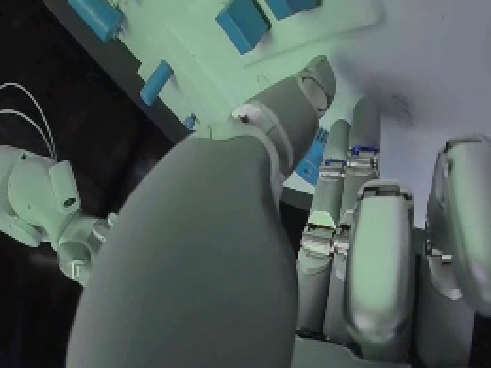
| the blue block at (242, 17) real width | 0.019 m |
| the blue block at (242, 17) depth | 0.116 m |
